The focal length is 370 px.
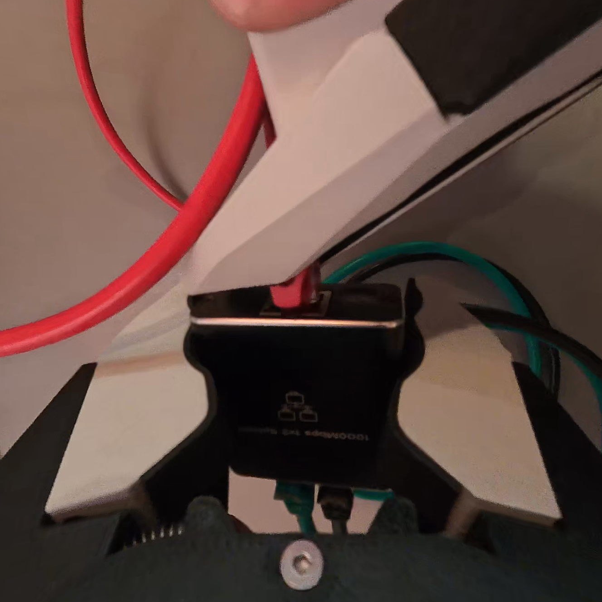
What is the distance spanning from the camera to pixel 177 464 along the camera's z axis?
0.214ft

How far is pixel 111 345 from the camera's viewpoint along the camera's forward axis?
93 millimetres

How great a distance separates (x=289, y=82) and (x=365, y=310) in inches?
1.86

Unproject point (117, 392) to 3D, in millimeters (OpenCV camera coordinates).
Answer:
(-40, 20, 79)

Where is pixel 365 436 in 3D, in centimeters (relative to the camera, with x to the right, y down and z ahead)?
(1.7, 3.5, 9.3)

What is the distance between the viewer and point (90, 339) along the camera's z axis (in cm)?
24.7

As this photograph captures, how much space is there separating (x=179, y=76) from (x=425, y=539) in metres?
0.230

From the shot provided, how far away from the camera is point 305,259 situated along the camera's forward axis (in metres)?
0.070

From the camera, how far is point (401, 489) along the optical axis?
72mm

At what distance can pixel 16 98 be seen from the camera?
8.35 inches

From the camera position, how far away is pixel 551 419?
0.072 m

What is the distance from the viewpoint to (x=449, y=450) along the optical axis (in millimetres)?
66

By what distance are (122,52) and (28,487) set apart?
0.220 metres

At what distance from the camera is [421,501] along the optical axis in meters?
0.067

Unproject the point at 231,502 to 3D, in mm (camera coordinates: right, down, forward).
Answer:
(-53, 152, 271)
